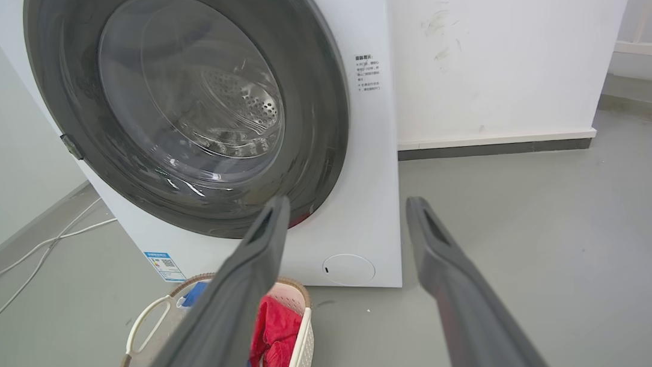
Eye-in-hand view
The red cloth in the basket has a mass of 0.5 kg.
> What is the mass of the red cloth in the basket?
0.5 kg
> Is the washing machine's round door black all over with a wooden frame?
No, the door has a dark grey rim and a clear window, with no wooden frame.
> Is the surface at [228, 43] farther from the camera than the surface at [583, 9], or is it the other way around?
surface at [583, 9]
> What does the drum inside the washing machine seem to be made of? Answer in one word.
Metal
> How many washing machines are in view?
Just one
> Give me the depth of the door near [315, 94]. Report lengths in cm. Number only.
38
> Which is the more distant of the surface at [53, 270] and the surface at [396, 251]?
surface at [53, 270]
